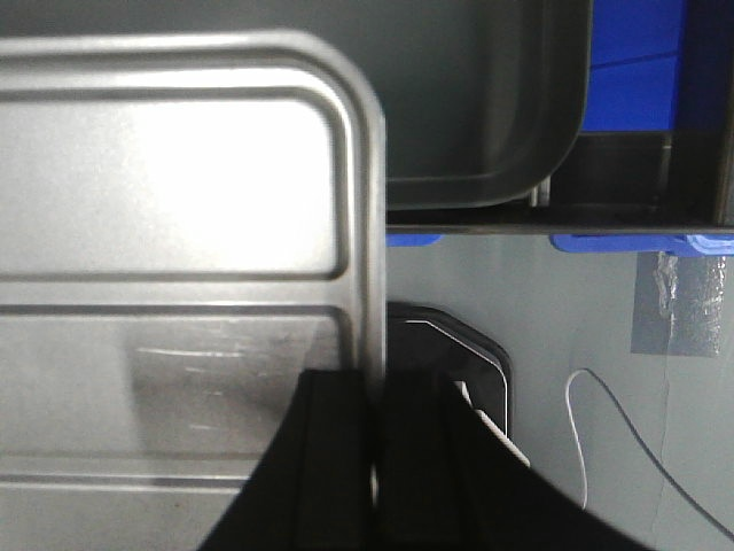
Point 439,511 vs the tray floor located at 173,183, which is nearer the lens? That would be point 439,511.
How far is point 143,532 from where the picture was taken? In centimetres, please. Point 143,532 sits about 14.4 cm away.
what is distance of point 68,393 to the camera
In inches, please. It's about 5.3 in away.
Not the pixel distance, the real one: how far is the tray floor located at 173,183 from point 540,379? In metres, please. Roughly 1.059 m in a straight line.
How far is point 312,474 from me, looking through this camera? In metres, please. Somewhere near 0.083 m.
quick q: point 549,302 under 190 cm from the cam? Yes
